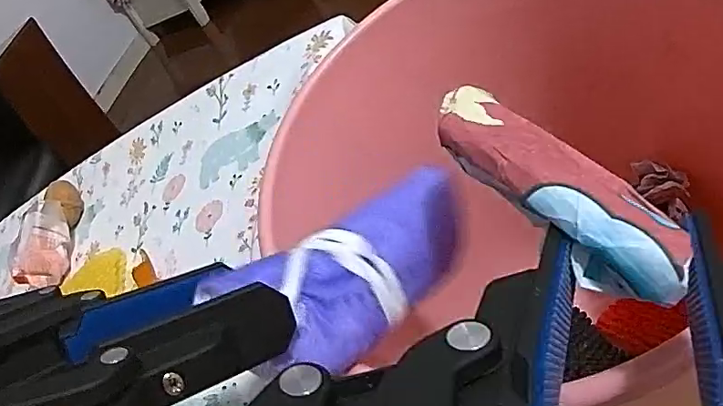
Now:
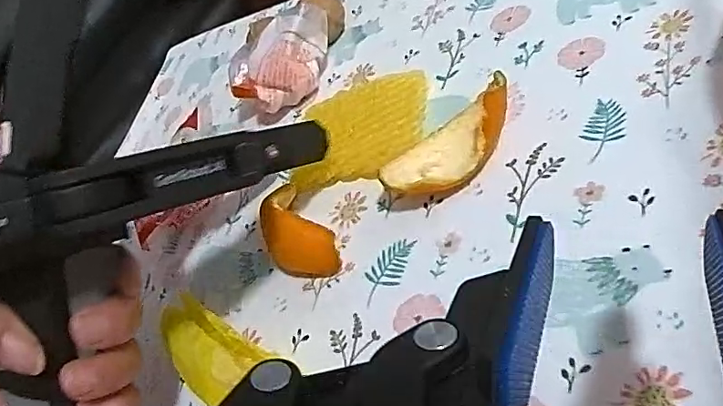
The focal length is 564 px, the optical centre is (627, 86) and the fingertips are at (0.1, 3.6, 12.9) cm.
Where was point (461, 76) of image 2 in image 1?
[144, 246]
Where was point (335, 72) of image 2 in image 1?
[79, 251]
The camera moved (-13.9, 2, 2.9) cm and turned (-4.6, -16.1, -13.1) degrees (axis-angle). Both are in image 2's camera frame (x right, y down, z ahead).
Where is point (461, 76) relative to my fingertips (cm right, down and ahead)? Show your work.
In image 1: (144, 246)
Lens distortion: too large to triangulate
Depth: about 28.0 cm
Right of the camera: about -8.5 cm
Down from the camera: about -0.5 cm
Offset = (right, down, depth) - fingertips = (-8.5, -0.5, 28.0) - (0.1, 3.6, 12.9) = (-8.6, -4.1, 15.1) cm
Would closing now pinch that exact spot? no
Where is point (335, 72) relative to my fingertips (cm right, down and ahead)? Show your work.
In image 1: (79, 251)
Lens distortion: too large to triangulate
Depth: about 31.3 cm
Right of the camera: about -18.0 cm
Down from the camera: about -0.9 cm
Offset = (right, down, depth) - fingertips = (-18.0, -0.9, 31.3) - (0.1, 3.6, 12.9) = (-18.1, -4.5, 18.4) cm
Would closing now pinch that exact spot? no
